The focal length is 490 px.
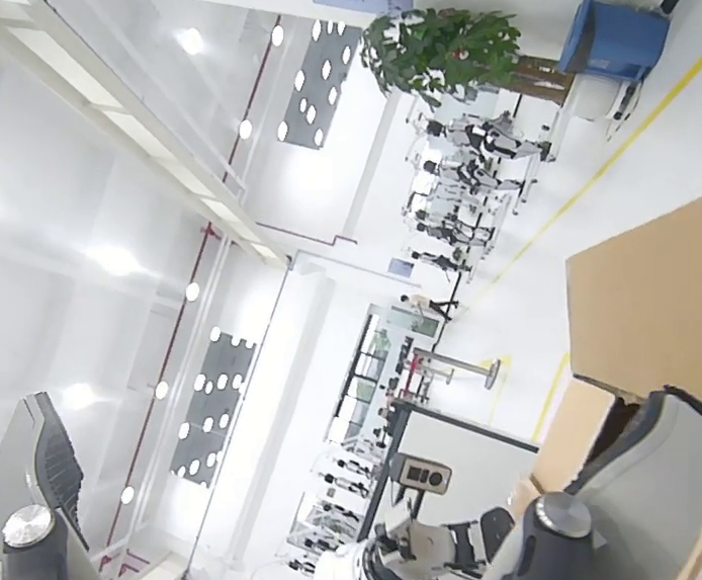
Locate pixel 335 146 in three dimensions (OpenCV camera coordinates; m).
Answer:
(-0.164, -1.669, 6.139)

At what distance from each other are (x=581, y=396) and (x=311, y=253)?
5764mm

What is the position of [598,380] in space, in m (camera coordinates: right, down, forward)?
(0.210, 0.080, 0.434)

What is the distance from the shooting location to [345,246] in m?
6.068

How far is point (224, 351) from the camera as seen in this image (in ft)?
20.444

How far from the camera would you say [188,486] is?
620.6cm

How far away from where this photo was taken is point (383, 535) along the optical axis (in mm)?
497

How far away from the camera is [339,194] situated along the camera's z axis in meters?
6.101

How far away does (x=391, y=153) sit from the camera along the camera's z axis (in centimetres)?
604.3

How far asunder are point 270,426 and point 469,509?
17.052 ft

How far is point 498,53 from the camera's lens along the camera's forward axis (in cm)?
305.1

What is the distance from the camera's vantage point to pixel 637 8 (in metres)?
2.840

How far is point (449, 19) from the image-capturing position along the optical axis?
3092 millimetres

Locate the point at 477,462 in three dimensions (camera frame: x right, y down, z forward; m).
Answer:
(0.294, 0.403, 1.137)
